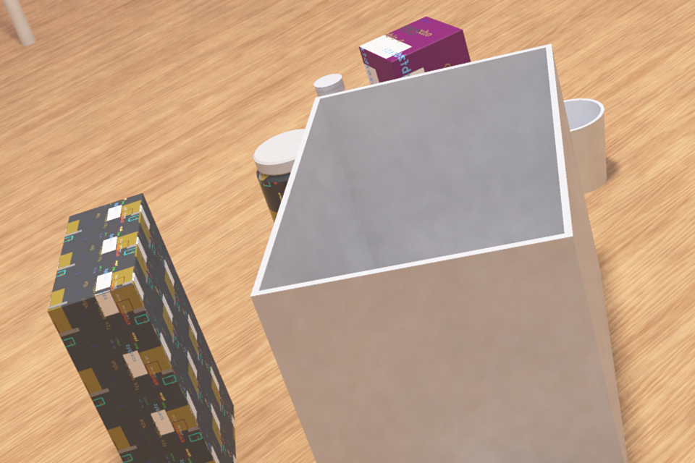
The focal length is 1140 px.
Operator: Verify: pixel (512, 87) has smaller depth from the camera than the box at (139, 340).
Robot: no
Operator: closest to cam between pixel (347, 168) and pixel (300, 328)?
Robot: pixel (300, 328)
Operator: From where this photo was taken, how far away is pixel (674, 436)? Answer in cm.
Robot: 81 centimetres
